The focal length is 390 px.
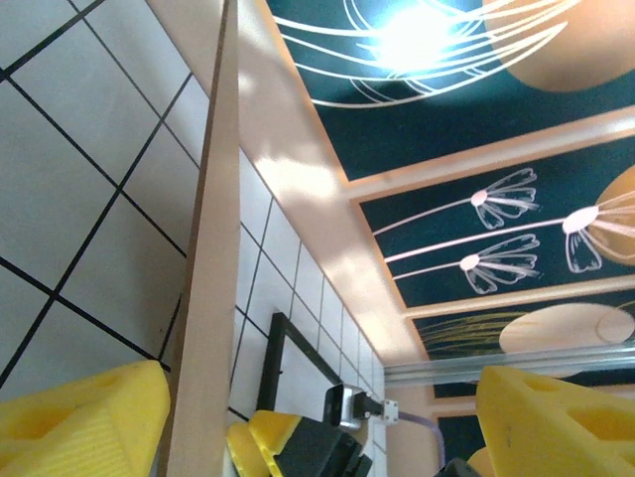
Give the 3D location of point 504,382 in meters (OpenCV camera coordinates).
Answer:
(0.040, 0.030, 0.082)

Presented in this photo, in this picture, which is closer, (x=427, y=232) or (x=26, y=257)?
(x=26, y=257)

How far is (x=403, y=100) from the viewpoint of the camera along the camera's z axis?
454 millimetres

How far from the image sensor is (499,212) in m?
0.574

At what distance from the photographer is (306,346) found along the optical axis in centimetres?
54.8

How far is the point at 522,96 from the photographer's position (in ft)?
1.446

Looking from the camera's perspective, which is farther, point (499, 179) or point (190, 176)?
point (499, 179)

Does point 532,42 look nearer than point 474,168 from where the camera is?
Yes

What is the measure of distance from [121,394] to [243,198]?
0.427 m

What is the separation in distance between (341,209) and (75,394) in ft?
1.731

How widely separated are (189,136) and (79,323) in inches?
8.87

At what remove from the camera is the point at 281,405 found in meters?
0.470

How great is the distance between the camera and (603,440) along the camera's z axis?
0.061 meters

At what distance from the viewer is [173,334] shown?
1.086 feet

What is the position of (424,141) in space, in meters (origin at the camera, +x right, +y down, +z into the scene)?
(0.136, -0.125, 0.493)

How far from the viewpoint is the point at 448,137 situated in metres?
0.487

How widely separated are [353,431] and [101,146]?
0.325 meters

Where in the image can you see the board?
(203,298)
